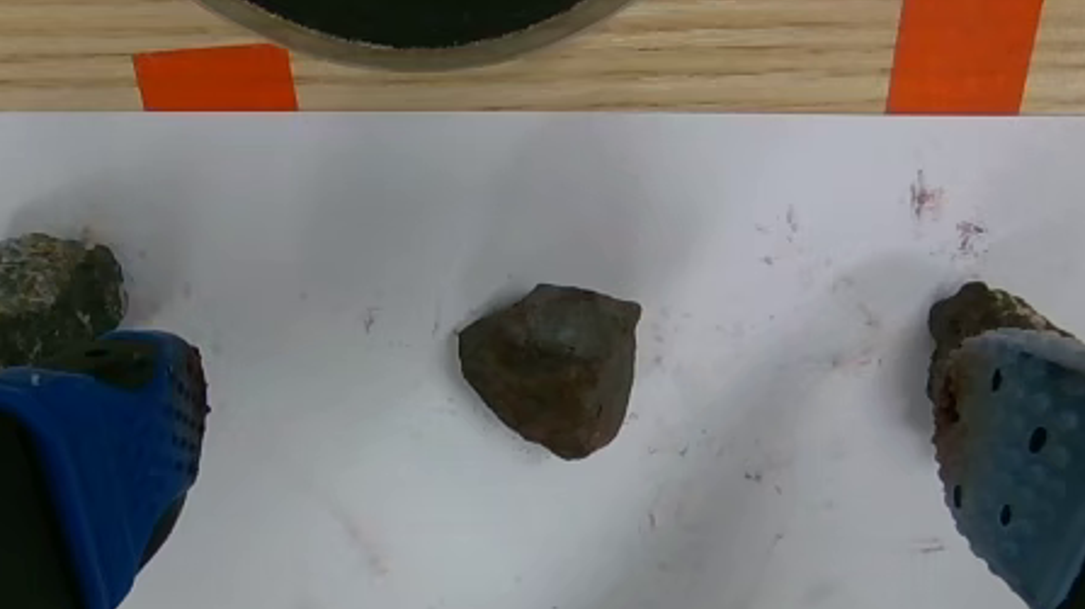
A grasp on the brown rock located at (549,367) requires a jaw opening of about twenty-five millimetres.
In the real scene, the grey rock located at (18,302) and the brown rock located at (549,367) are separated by sixty-seven millimetres, point to point.
